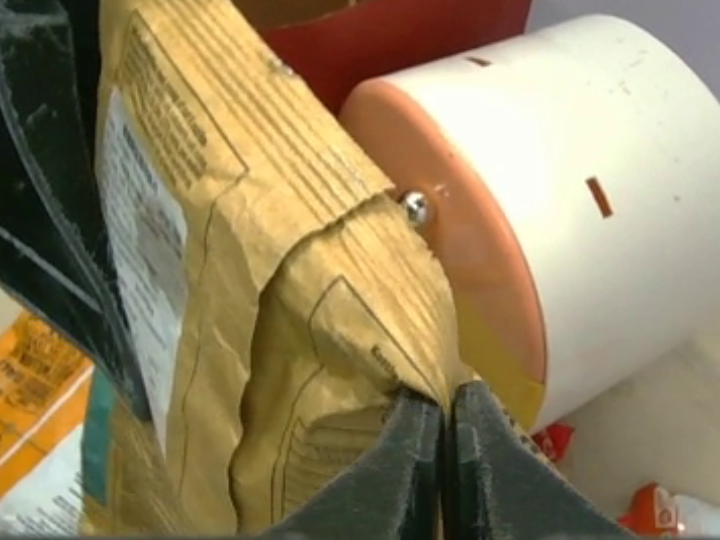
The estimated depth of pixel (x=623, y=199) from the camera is 40.8 centimetres.
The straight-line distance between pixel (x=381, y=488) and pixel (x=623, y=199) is 35.0 centimetres.
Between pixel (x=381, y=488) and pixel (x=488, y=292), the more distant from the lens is pixel (x=488, y=292).
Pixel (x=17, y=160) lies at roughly 24.9 centimetres from the camera.
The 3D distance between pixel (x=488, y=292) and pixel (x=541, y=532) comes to 34.4 centimetres.
